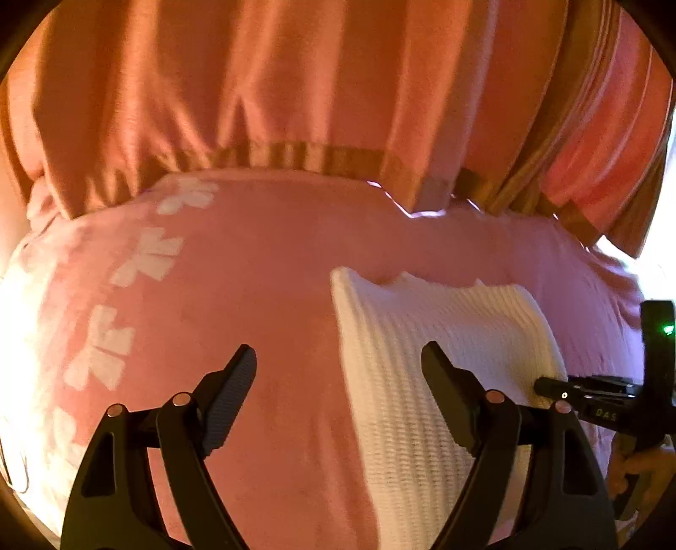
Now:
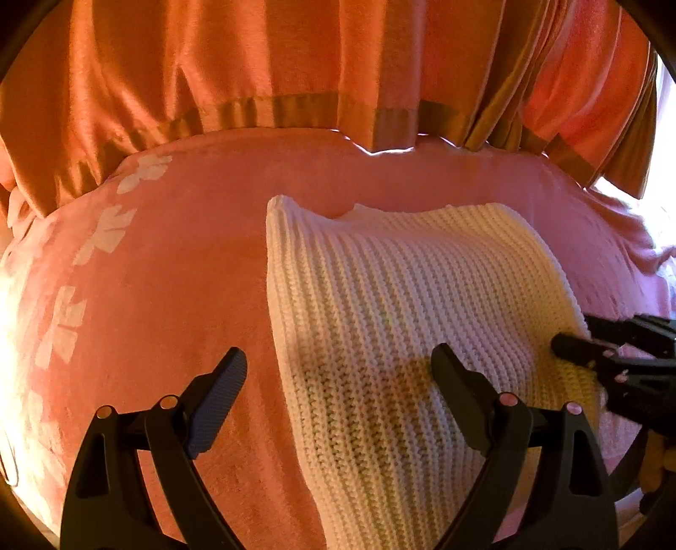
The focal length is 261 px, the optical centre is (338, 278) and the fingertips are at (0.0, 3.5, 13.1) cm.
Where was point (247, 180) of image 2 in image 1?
[302, 229]
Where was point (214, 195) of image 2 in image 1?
[271, 240]
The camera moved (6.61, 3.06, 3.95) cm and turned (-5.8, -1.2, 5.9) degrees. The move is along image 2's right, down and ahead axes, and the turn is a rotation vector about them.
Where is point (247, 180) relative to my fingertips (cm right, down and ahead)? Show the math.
Match in image 1: (302, 229)
Lens distortion: too large to triangulate
Depth ≈ 30.7 cm
Right of the camera ≈ -11.7 cm
Down from the camera ≈ -12.7 cm
Offset = (right, down, depth) - fingertips = (-11.7, -12.7, 30.7) - (0.0, 3.5, 13.1) = (-11.7, -16.2, 17.6) cm
Between the fingers? no
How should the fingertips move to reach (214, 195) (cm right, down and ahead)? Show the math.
Match in image 1: (271, 240)
Lens distortion: too large to triangulate
Depth ≈ 28.9 cm
Right of the camera ≈ -15.4 cm
Down from the camera ≈ -10.3 cm
Offset = (right, down, depth) - fingertips = (-15.4, -10.3, 28.9) - (0.0, 3.5, 13.1) = (-15.4, -13.8, 15.8) cm
Between the fingers? no
